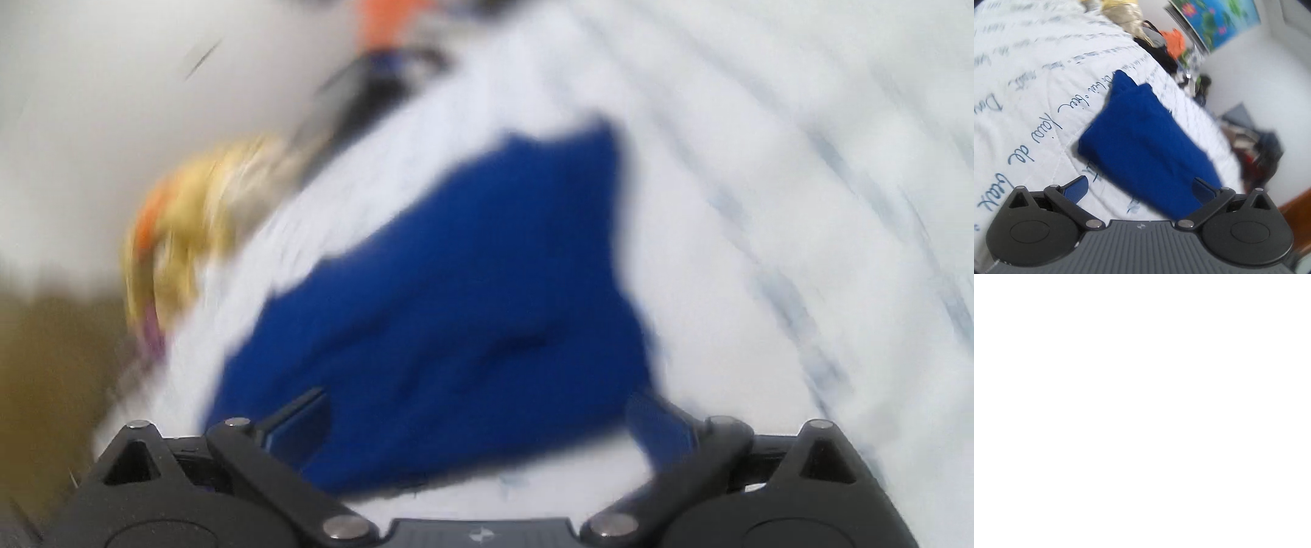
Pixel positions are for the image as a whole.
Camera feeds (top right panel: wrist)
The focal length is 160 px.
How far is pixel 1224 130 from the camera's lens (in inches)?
69.50

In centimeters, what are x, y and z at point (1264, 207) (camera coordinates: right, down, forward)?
(7.6, 3.9, 6.7)

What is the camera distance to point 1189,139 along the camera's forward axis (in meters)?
0.422

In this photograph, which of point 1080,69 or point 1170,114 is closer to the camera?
point 1080,69

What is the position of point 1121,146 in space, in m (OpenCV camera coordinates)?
(-0.024, 0.006, 0.205)

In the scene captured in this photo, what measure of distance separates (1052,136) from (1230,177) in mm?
772

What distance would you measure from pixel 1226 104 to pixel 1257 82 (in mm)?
737

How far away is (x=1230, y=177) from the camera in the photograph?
664mm

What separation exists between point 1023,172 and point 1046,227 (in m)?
0.080

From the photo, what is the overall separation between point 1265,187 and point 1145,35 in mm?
2212

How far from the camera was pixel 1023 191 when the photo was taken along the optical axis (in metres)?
0.075

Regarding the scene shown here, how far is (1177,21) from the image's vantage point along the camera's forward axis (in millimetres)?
1742

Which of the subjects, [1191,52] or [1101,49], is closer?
[1101,49]

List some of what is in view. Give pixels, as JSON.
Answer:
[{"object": "dark blue knit garment", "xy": [1148, 145]}]

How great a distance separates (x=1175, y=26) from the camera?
1812 millimetres

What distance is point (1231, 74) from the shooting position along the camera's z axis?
242.5 centimetres

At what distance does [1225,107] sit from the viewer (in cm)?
240.7

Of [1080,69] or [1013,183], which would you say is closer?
[1013,183]
